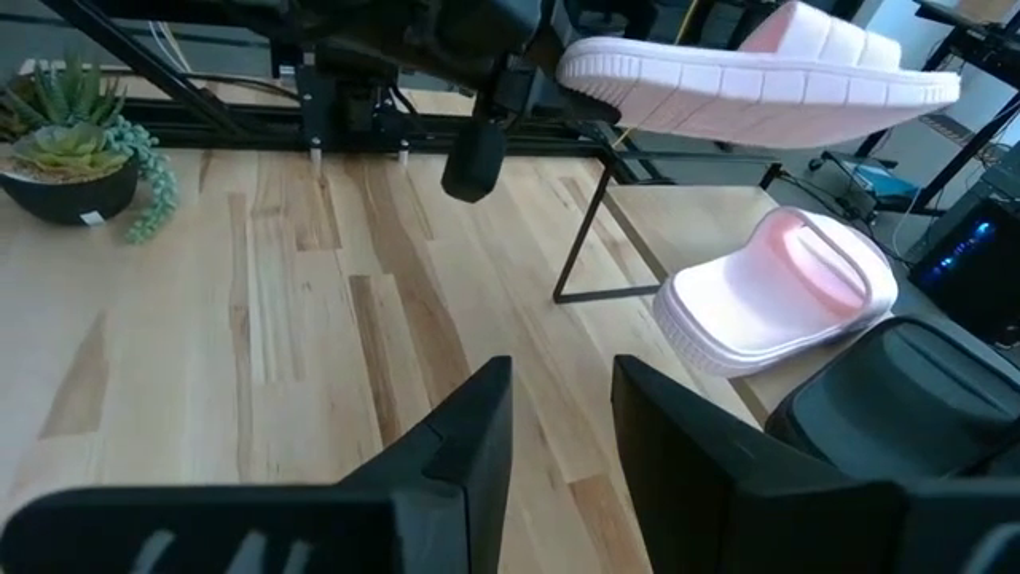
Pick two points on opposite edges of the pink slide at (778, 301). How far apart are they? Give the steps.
Real size ≈ 8.6 cm
Opposite edges: (743, 247), (808, 347)
Apparent size = √((808 − 743)² + (347 − 247)²) = 119 px
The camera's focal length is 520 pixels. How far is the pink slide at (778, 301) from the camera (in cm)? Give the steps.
Distance from the camera = focal length × real size / apparent size = 520 × 8.6 / 119 = 37.6 cm
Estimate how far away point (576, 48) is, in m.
0.32
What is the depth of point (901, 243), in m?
2.78
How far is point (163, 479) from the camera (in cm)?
33.8
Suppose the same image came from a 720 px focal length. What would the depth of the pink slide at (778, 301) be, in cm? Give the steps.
Distance from the camera = focal length × real size / apparent size = 720 × 8.6 / 119 = 52.0 cm
